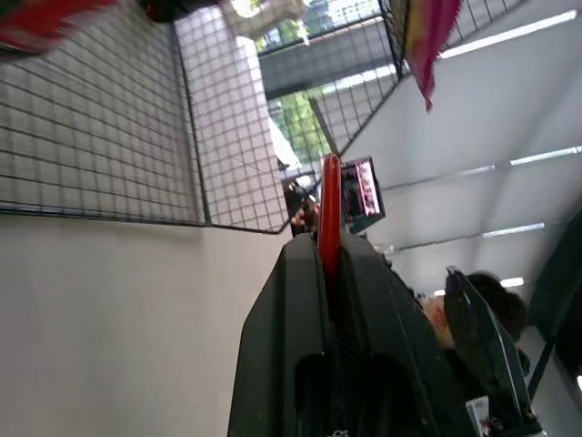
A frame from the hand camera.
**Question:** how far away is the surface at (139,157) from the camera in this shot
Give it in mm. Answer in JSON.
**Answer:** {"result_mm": 267}

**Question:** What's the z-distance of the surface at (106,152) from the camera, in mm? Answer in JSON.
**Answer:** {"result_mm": 235}

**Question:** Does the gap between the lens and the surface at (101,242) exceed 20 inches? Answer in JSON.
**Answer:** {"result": false}

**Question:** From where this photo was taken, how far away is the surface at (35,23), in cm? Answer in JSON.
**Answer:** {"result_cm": 9.4}

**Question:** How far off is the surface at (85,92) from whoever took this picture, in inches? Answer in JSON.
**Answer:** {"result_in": 9.0}

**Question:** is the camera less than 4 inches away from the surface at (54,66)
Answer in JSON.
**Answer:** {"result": false}

